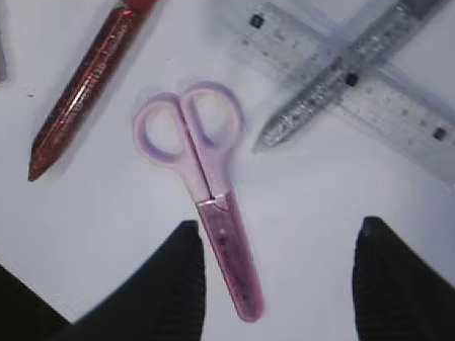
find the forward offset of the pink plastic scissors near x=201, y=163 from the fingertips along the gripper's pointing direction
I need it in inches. ~4.7 inches
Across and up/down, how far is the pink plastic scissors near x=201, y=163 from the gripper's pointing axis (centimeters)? left: 3.5 centimeters / down: 4.5 centimeters
